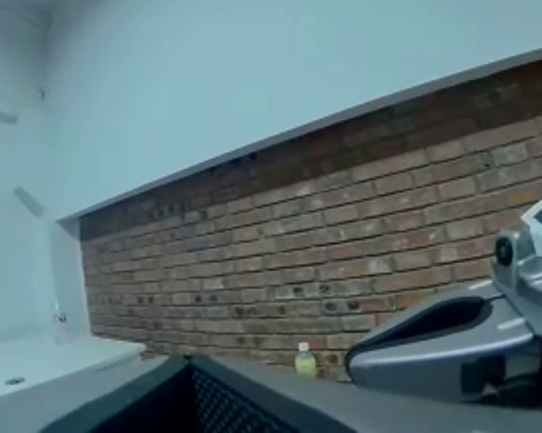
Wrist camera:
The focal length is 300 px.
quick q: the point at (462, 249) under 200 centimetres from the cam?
Yep.
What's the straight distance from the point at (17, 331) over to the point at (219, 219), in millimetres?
1290 millimetres.
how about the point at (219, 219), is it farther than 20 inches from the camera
Yep.
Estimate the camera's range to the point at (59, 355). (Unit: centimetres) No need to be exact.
91 centimetres.
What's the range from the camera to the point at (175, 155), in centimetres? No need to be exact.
111 centimetres.
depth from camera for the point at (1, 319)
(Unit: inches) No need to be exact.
44 inches.
